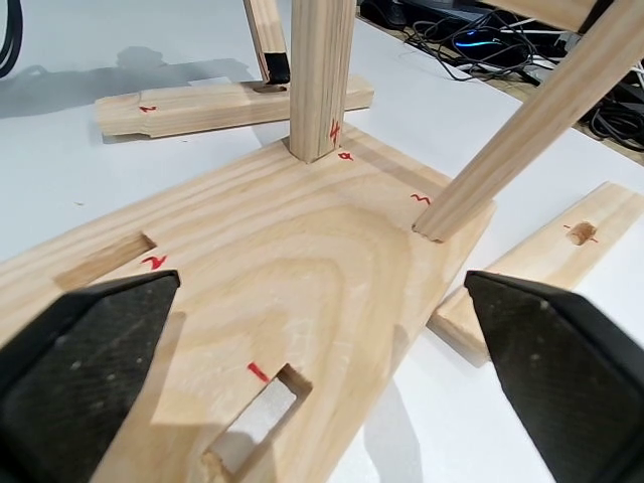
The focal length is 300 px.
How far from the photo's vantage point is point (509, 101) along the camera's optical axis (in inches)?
15.37

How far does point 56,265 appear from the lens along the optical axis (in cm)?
11.8

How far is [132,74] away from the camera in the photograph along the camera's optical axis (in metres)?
0.28

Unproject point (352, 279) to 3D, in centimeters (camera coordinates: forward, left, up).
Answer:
(13.6, -1.4, -0.9)

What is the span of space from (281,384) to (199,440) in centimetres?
4.1

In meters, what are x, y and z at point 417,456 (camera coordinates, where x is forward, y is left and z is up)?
(0.117, -0.036, -0.075)

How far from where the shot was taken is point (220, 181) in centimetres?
16.6

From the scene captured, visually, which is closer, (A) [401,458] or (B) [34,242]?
(A) [401,458]

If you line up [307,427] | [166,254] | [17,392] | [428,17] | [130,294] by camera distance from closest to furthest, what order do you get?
[17,392] < [130,294] < [307,427] < [166,254] < [428,17]

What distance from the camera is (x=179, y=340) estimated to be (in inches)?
4.22

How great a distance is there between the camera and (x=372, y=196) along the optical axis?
0.18 metres

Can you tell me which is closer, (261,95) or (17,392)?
(17,392)

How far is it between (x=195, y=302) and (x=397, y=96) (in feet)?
1.10

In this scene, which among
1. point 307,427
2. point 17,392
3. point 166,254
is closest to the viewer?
point 17,392

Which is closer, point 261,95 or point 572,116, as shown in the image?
point 572,116

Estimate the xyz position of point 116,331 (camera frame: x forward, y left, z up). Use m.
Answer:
(0.066, 0.044, -0.016)

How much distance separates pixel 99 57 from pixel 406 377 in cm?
39.3

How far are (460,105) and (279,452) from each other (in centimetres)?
39.8

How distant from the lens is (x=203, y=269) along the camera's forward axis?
0.13 meters

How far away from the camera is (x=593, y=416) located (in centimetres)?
5.2

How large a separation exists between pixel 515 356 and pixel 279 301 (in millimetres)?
81

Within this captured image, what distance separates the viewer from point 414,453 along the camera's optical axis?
0.12 m

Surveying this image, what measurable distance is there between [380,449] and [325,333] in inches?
1.91
